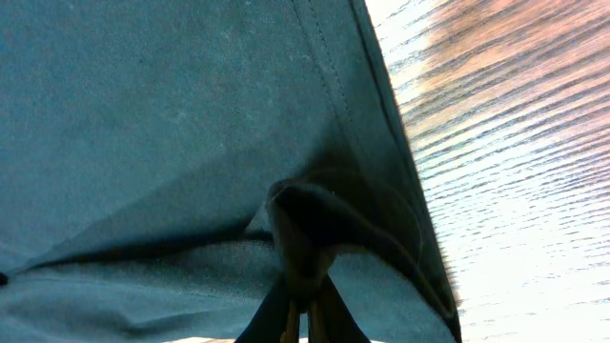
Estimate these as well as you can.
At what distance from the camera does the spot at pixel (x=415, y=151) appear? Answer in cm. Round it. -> approx. 12 cm
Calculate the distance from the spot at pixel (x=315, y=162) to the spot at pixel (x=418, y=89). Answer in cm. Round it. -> approx. 5 cm
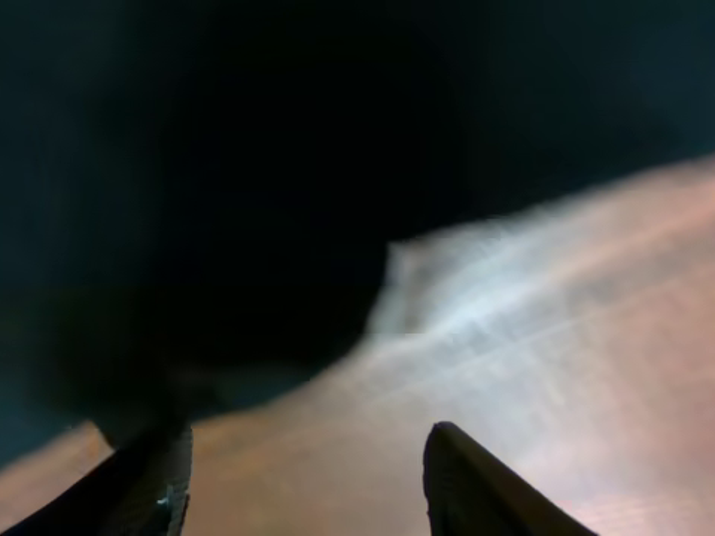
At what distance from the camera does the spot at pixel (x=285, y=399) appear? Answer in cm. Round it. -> approx. 12 cm
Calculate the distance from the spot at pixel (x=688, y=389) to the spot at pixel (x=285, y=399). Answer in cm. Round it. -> approx. 10 cm
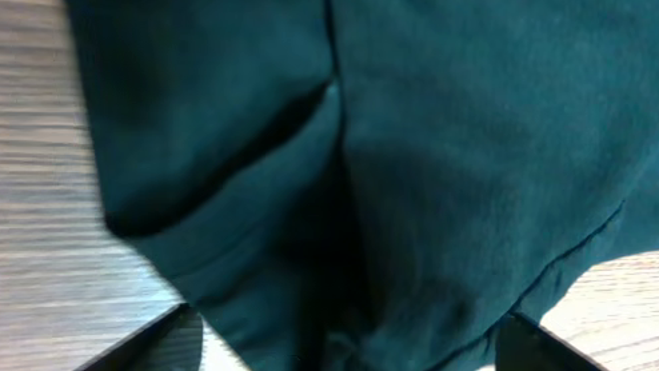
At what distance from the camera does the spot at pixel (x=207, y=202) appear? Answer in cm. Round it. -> approx. 14 cm
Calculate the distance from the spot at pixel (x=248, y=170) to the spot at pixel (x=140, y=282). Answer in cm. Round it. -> approx. 6 cm
